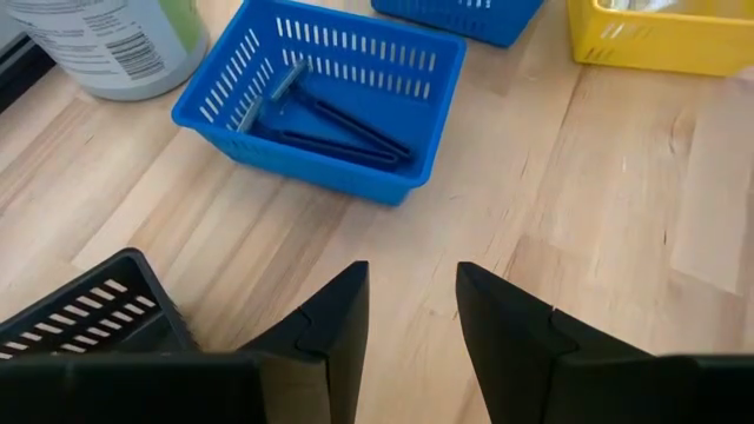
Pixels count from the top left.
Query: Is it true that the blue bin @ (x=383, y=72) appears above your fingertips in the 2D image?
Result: Yes.
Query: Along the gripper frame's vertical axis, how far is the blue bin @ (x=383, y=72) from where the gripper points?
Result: Up: 59 mm.
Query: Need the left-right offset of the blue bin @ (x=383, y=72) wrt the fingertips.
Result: Left: 8 mm.
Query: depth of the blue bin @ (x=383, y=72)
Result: About 277 mm.
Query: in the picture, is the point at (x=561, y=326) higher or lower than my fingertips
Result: Lower.
